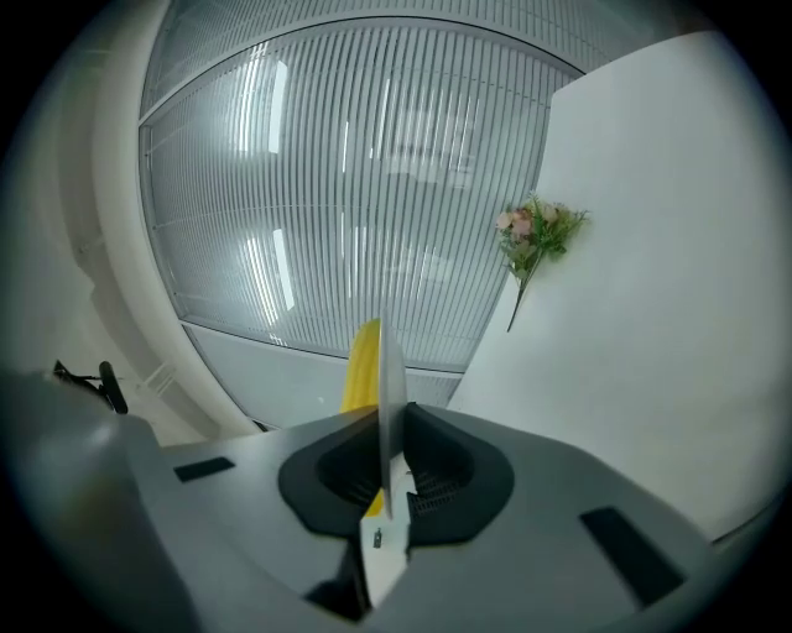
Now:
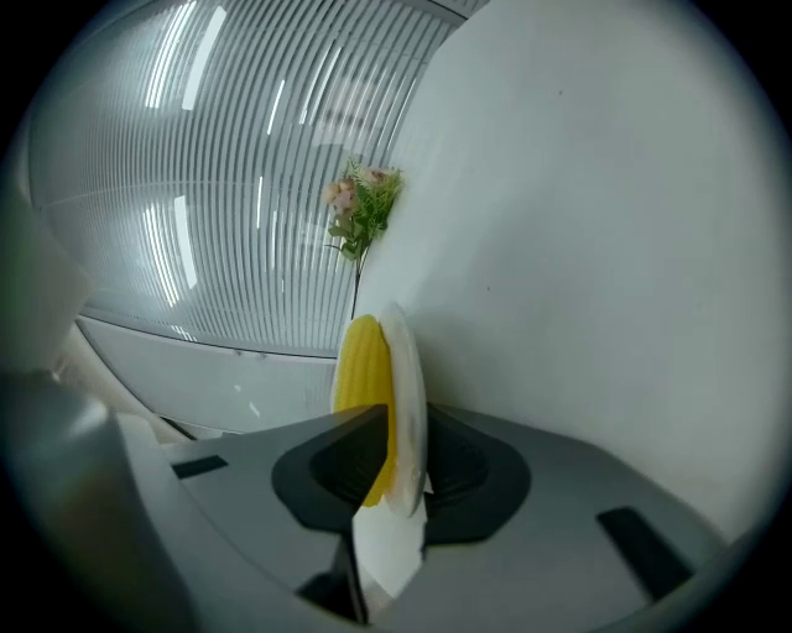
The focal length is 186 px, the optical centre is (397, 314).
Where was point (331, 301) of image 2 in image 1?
[472, 318]
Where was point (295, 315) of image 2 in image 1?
[435, 332]
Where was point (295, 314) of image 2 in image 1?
[436, 331]
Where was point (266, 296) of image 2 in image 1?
[414, 313]
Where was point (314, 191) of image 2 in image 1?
[473, 219]
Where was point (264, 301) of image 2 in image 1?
[410, 317]
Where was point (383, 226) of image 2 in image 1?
[564, 252]
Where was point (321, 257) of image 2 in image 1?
[471, 278]
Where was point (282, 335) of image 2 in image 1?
[417, 351]
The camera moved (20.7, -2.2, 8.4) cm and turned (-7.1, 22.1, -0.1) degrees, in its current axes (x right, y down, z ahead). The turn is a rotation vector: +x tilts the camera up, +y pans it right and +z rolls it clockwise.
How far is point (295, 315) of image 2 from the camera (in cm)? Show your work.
Same point in image 1: (435, 332)
Lens distortion: too large to triangulate
Depth by eye ≈ 54.6 cm
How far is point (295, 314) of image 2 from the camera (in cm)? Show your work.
Same point in image 1: (436, 331)
Lens distortion: too large to triangulate
Depth by eye ≈ 54.3 cm
